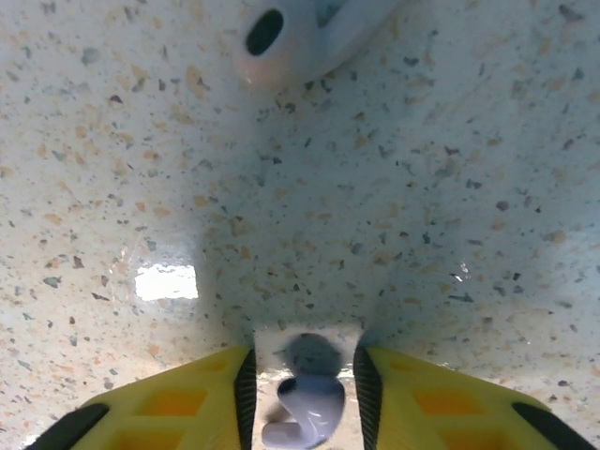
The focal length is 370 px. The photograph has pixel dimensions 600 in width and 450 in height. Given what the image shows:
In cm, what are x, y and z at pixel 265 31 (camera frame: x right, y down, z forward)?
(-0.5, -2.7, 4.9)

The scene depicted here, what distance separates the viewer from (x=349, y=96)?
66 millimetres

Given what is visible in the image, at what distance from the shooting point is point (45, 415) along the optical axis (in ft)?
0.362

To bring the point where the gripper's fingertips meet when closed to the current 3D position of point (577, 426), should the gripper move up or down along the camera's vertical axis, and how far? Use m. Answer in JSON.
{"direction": "down", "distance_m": 0.017}

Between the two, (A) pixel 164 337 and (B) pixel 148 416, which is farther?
(A) pixel 164 337

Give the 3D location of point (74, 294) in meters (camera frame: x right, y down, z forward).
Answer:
(-0.056, 0.016, 0.090)

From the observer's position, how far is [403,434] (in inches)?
2.18

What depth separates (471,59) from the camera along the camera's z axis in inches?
2.46

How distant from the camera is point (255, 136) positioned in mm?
71

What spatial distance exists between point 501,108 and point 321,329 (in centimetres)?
6.0

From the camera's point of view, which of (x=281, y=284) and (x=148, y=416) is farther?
(x=281, y=284)

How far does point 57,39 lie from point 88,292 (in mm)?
56

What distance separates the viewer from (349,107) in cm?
6.7

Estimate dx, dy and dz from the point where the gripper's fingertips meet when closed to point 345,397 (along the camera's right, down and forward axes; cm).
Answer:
(1.0, 0.9, 0.1)

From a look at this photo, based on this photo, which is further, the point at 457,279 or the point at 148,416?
the point at 457,279

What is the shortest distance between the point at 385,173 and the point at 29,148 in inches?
2.87

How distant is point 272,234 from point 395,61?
0.134 feet

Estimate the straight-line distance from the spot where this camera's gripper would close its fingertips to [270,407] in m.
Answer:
0.020

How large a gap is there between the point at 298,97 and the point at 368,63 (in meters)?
0.014

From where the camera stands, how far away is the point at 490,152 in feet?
0.225

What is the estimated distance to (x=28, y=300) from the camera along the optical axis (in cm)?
9.2

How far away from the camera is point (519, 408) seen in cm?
6.0

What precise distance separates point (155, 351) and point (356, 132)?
0.246 feet

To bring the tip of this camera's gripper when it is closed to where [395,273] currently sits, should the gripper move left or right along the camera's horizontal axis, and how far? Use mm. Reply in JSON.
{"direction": "right", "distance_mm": 19}

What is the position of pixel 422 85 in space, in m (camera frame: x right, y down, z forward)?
(0.021, -0.025, 0.065)
